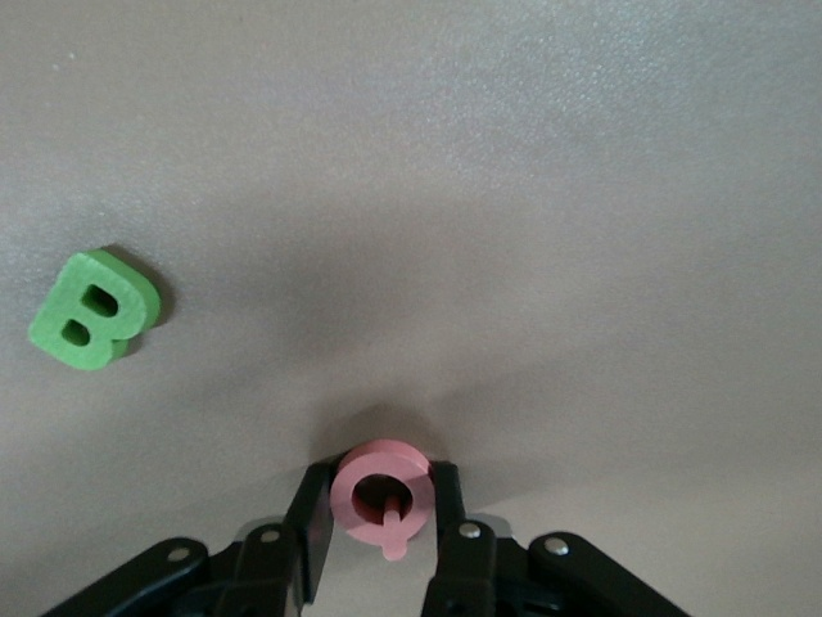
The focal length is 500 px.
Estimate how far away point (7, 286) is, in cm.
13.9
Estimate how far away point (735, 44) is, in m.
0.128
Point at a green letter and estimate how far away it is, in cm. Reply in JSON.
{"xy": [100, 302], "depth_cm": 13.7}
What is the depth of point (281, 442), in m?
0.154
